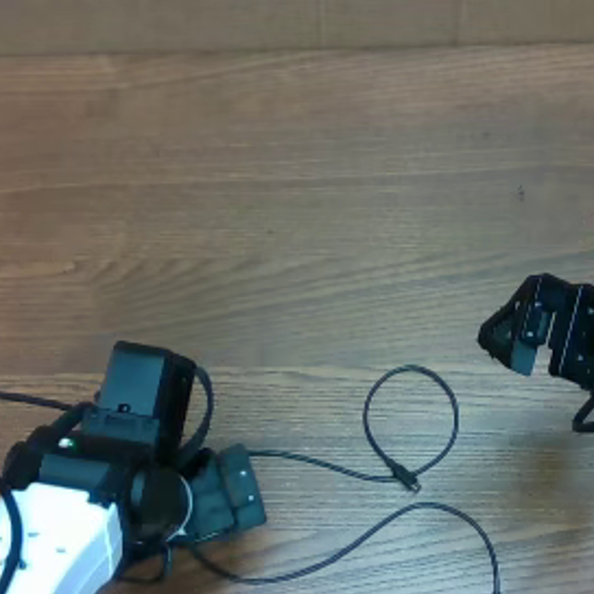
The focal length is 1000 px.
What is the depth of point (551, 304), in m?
0.67
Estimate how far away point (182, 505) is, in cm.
70.5
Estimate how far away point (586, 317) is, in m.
0.66
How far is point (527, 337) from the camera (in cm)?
65.7
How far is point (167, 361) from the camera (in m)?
0.66
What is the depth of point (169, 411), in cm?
66.3
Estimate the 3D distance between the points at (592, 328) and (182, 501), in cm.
30.7
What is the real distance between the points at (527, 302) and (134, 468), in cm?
27.6
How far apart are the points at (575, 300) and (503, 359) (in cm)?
6.4
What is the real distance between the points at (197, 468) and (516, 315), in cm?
26.3
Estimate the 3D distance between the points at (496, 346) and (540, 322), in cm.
5.3
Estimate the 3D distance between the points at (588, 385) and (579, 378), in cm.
0.8
